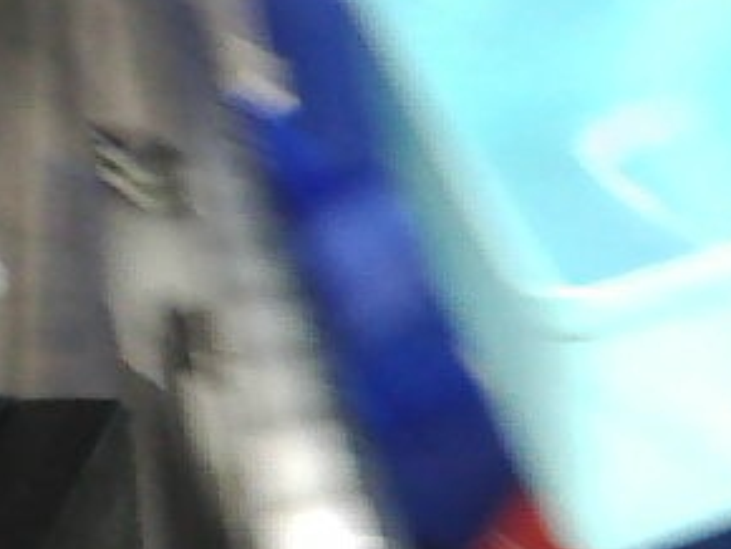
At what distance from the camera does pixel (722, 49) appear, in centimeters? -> About 51.6 centimeters.
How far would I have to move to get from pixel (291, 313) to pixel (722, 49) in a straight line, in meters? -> About 0.216 meters.
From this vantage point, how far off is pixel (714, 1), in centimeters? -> About 50.4 centimeters.
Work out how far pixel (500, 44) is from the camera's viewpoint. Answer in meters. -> About 0.491 meters.
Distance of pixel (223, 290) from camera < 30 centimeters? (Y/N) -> N.
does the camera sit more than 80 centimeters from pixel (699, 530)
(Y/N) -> N.
